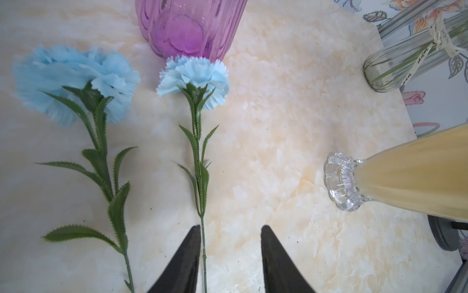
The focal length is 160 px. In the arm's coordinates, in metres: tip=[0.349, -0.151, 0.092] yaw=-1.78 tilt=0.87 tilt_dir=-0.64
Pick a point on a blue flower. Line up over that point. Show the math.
Blue flower: pixel (73, 81)
Where the gripper would land: (195, 219)
Offset right in the picture ≈ -0.102 m
Offset up in the picture ≈ 0.090 m
Picture right, in the arm's axes = (cos(yaw), sin(yaw)) = (cos(-1.78), sin(-1.78)) = (-0.208, -0.978)
Picture up, in the arm's axes = (-sin(yaw), cos(yaw)) = (0.978, -0.208)
Move = offset right · picture right + offset up · picture up = -0.102 · (-0.208, -0.978) + 0.090 · (0.978, -0.208) = (0.109, 0.081) m
New position = tip + move = (0.349, -0.151) + (0.109, 0.081) = (0.458, -0.070) m
Distance to move = √(0.109² + 0.081²) = 0.136 m
Lined up before the move (within 0.02 m)? 0.136 ≥ 0.02, so no
